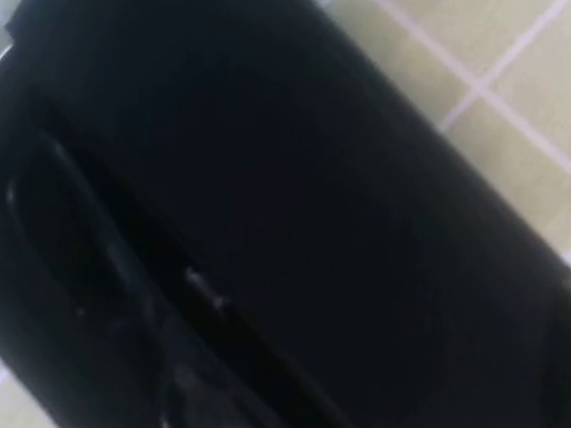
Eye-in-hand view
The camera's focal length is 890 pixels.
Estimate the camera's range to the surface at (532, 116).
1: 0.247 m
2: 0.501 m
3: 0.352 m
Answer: 1
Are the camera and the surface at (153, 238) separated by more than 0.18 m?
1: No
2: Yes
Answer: 2
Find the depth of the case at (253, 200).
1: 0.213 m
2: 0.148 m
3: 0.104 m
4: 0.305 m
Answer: 1
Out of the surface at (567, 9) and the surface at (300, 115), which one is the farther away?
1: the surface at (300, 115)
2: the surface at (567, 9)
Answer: 2
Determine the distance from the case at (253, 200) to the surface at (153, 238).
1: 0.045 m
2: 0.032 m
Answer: 2
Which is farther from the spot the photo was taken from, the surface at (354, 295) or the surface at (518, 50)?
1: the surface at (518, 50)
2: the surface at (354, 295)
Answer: 1
